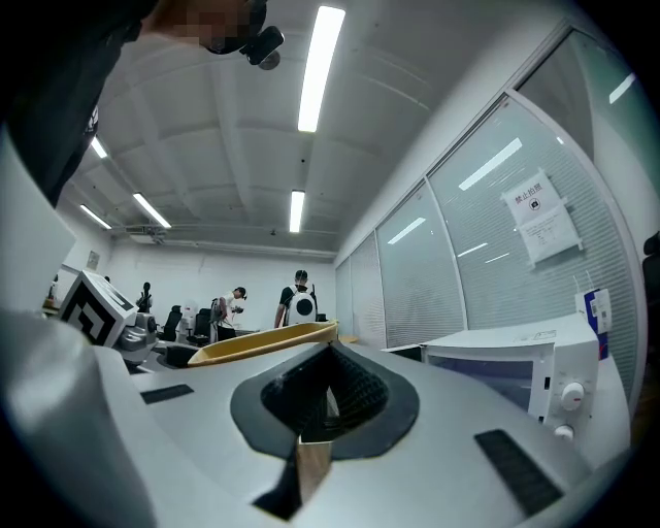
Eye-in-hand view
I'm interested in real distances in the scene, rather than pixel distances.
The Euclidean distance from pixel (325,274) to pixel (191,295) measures 345 centimetres.
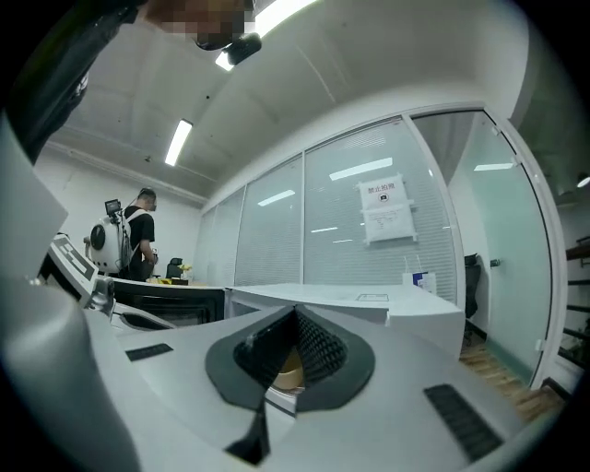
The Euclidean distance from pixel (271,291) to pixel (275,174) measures 163 centimetres.
